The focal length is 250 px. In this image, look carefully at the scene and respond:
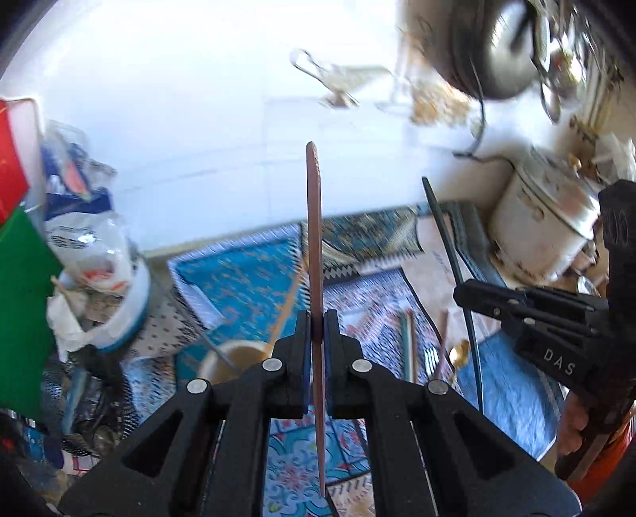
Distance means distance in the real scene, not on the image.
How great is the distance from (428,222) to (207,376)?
476 millimetres

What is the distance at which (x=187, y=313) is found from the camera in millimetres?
329

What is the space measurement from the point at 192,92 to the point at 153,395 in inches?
15.70

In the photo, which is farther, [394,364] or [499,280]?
[499,280]

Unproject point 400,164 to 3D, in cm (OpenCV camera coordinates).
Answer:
(13.7, -15.2, 37.3)

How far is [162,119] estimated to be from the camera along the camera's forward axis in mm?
220

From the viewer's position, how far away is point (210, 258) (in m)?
0.387

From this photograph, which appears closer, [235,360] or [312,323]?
[312,323]

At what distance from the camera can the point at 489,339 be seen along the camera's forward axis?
13.23 inches

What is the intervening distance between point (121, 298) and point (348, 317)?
33.4 centimetres

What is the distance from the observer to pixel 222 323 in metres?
0.334

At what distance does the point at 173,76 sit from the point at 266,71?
0.112m

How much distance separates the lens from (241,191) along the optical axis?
13.31 inches

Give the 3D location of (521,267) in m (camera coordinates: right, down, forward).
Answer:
(0.445, 0.026, 0.398)

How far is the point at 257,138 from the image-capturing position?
0.285 m

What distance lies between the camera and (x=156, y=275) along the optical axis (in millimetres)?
363

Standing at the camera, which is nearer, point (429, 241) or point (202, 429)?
point (202, 429)

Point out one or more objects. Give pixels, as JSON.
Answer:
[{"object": "white cooker", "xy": [545, 227]}]
